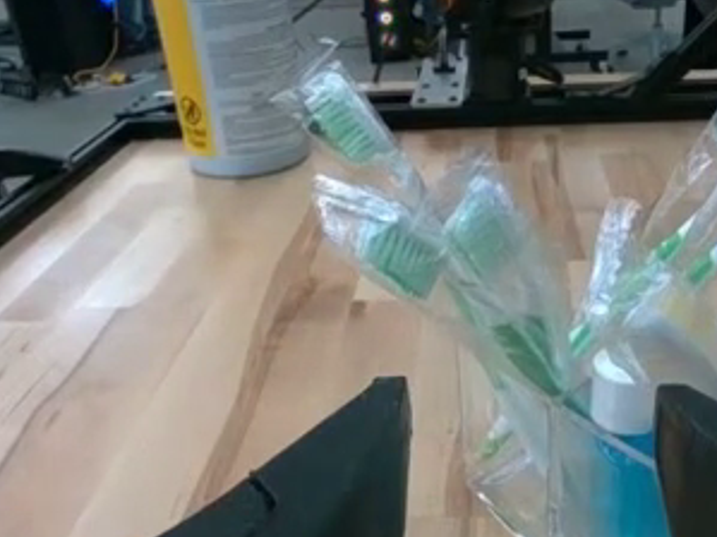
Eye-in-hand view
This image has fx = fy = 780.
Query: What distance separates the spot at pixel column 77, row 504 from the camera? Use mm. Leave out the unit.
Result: 296
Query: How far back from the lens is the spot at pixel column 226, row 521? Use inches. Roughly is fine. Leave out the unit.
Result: 3
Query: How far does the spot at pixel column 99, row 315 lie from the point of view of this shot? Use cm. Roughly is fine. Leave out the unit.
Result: 40
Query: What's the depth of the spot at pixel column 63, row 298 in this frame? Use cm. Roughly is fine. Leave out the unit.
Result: 42
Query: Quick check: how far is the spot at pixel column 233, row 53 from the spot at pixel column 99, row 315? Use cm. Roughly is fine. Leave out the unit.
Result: 23
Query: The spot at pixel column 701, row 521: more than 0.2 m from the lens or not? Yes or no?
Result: No.
